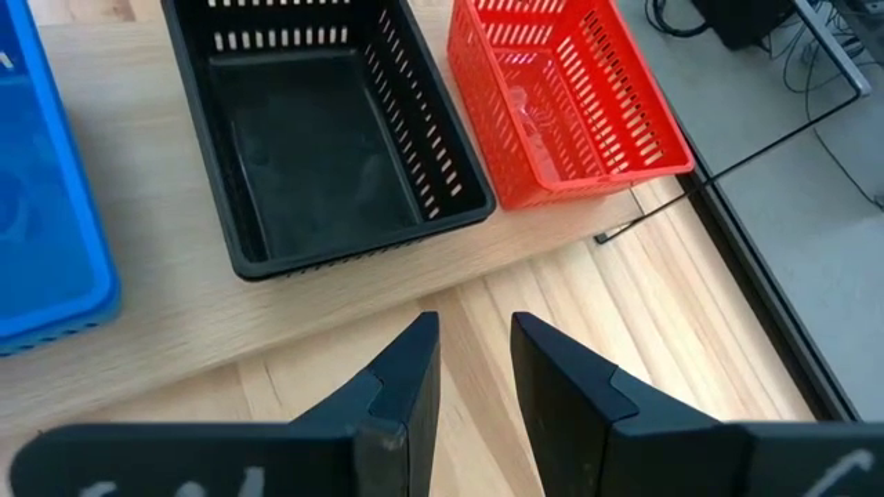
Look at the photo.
Input: If the hand keeps moving straight where it points, how far until the fingertips are level with the black basket @ (x=346, y=170)? No need to be exact.
Output: ~6 in
Input: How far does the hand have to reach forward to get level with the blue basket @ (x=60, y=283)? No need to be exact.
Output: ~3 in
Input: Estimate the left/right move needed to align the gripper with the blue basket @ (x=60, y=283). No need to be exact.
Output: 7 in to the left
Input: Is the black basket @ (x=346, y=170) on the left or right of the gripper as seen in the photo?
Output: Left
